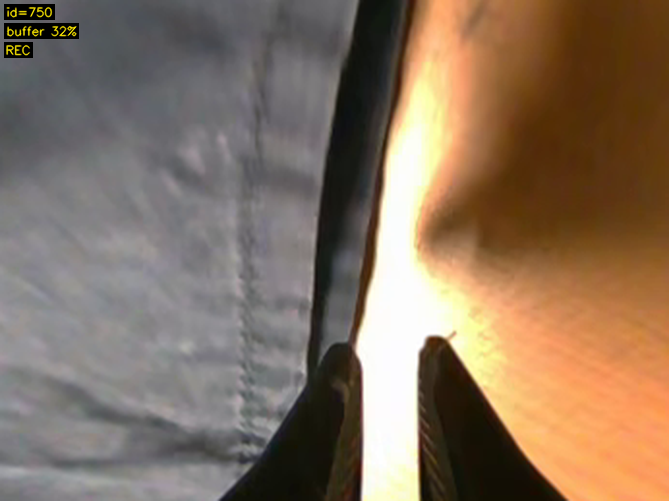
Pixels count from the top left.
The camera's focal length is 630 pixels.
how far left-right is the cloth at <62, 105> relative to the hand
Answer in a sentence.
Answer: That's 2in to the left.
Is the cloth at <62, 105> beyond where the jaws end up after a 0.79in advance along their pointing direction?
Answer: Yes.
